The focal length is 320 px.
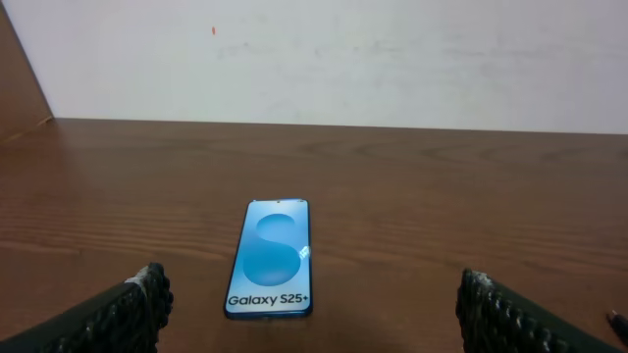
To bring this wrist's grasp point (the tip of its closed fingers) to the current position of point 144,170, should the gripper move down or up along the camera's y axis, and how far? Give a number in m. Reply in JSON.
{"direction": "up", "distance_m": 0.044}

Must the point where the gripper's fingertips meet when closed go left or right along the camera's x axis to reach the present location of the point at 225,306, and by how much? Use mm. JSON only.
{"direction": "left", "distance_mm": 76}

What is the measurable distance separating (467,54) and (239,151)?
41.8 cm

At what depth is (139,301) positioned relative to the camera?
0.281 feet

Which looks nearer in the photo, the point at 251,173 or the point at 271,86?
the point at 251,173

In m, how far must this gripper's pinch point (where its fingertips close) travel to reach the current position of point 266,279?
0.209

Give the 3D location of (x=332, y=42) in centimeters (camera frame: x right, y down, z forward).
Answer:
(2.6, -22.7, 53.8)

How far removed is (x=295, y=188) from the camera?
1.412ft

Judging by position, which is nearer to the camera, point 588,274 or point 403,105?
point 588,274

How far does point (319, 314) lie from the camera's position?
0.888 feet

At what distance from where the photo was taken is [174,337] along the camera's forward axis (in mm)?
251

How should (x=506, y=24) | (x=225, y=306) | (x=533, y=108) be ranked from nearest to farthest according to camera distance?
(x=225, y=306)
(x=506, y=24)
(x=533, y=108)

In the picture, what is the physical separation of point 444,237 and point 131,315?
1.089 ft

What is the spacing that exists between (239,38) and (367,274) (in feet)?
1.453

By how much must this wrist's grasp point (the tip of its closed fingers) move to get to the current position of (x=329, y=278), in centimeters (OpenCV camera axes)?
(1.3, 6.4, 20.8)

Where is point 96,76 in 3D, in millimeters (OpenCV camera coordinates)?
(-410, -186, 588)

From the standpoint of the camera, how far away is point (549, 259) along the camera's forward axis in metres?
0.325

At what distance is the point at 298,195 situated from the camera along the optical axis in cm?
41.7

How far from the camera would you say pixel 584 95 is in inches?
22.44

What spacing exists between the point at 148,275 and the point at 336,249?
25.9 cm

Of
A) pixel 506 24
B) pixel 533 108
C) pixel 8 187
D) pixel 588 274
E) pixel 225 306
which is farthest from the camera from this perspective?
pixel 533 108

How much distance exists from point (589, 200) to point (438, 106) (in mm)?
273

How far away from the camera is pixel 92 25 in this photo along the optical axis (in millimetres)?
543

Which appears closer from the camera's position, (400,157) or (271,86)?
(400,157)

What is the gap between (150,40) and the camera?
55.1 centimetres

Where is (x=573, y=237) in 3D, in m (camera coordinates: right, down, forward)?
(0.288, 0.068, 0.353)

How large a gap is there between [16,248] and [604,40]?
34.18 inches
